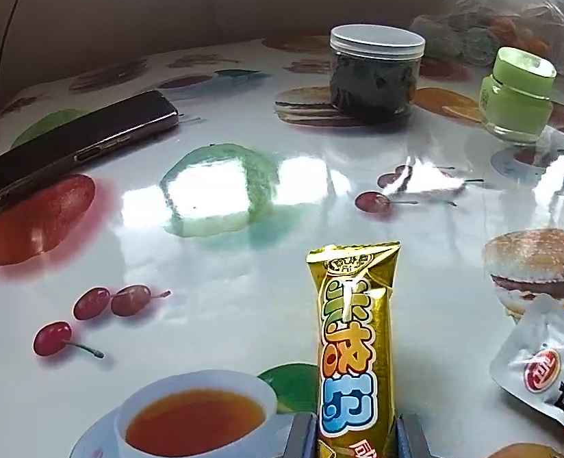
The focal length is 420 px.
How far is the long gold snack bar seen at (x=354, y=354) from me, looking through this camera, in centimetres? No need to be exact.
Around 12 centimetres.
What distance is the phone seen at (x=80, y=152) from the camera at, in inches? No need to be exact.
Around 11 inches.
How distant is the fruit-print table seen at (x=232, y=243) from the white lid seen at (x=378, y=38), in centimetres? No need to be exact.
Around 19 centimetres.
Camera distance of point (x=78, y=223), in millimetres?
Around 227 millimetres.
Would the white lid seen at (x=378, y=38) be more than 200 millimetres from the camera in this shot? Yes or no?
Yes.
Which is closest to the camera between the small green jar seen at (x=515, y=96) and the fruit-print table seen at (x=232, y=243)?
The fruit-print table.
